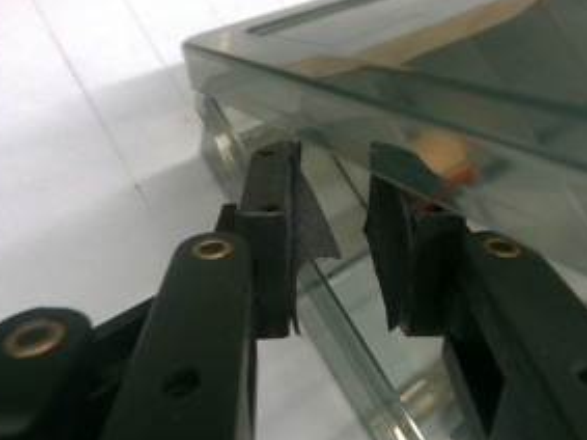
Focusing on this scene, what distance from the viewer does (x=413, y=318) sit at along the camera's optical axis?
89 millimetres

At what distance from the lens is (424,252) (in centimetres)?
8.5

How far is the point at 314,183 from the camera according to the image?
173 mm

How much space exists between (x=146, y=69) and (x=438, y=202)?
0.421ft

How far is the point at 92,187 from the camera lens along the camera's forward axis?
0.495 ft

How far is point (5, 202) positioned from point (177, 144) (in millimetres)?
57

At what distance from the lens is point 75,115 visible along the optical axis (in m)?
0.16

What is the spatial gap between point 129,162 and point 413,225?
109mm

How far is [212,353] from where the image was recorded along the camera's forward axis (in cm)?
5.8

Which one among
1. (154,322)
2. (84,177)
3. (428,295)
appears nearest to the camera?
(154,322)

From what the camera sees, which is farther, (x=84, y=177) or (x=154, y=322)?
(x=84, y=177)

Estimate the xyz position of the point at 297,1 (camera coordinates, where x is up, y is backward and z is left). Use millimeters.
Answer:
(98, -199, -2)

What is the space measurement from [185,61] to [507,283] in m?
0.14

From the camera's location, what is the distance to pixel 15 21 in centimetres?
16.0

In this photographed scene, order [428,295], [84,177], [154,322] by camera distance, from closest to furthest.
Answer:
[154,322] → [428,295] → [84,177]

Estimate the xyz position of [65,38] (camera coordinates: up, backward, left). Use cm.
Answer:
(6.6, -16.4, 8.2)

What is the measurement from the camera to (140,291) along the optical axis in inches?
5.72

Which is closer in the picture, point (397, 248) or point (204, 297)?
point (204, 297)

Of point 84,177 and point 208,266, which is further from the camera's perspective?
point 84,177

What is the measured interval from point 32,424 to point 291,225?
0.06 meters

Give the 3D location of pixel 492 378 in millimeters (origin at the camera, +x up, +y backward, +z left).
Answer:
(-25, -71, -32)

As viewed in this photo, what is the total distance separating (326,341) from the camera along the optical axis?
0.509ft

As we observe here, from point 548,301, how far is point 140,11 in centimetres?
17.4
